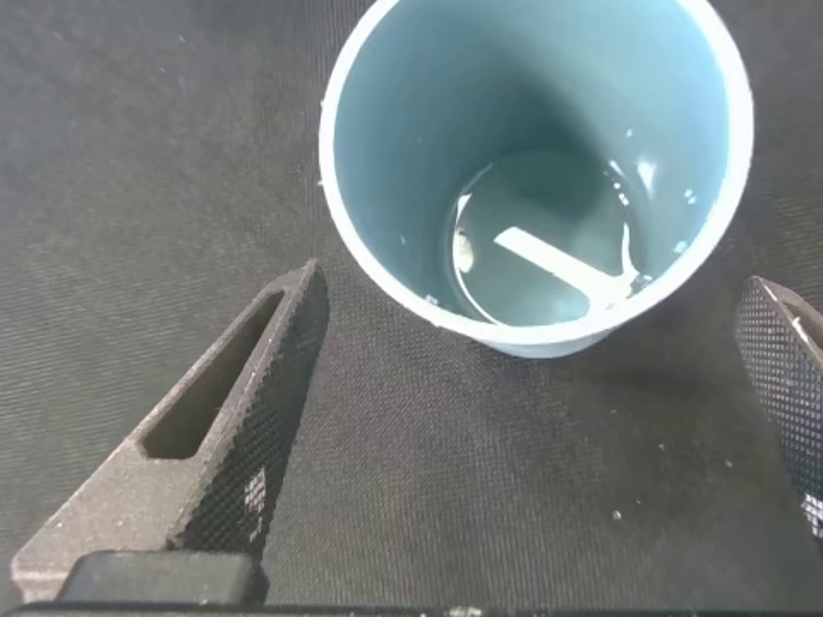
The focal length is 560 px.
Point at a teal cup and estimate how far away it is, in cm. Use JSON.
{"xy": [520, 232], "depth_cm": 17.9}
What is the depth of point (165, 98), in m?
0.22
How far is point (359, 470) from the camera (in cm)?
19.1
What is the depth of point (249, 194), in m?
0.21
